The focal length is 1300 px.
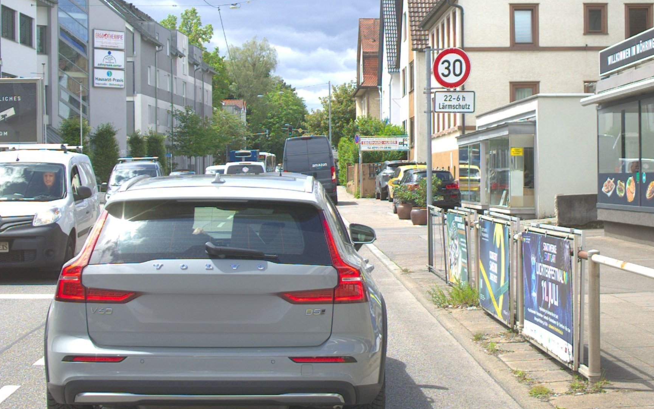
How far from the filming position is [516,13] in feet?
157

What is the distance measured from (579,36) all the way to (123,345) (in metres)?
43.5

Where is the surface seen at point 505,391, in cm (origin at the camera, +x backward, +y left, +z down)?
(-914, -125, 130)

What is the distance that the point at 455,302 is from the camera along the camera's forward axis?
13.8 meters

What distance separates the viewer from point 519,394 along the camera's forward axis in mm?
8840

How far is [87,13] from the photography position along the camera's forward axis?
71.7m

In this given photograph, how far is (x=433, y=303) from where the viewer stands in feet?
48.5

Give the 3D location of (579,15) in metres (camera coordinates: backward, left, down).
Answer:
(-47.89, -9.27, -6.90)

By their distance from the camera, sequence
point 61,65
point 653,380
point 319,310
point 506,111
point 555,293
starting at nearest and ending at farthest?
point 319,310 < point 653,380 < point 555,293 < point 506,111 < point 61,65

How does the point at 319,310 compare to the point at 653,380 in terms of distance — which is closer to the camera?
the point at 319,310

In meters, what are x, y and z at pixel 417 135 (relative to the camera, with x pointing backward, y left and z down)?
(-64.28, -4.50, -3.39)

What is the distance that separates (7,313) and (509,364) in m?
5.97

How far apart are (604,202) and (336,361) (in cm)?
2440

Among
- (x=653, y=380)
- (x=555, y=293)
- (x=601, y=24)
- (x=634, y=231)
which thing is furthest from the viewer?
(x=601, y=24)

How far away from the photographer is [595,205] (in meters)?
29.8

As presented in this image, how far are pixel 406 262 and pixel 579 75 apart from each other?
28682mm

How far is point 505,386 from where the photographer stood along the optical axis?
30.2ft

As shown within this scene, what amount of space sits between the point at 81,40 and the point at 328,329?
66.6m

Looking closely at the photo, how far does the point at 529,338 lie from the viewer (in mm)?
11154

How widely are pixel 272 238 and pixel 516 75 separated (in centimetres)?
4072

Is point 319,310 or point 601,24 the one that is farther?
point 601,24

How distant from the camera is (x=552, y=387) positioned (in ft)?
29.2

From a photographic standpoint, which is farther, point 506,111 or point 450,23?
point 450,23
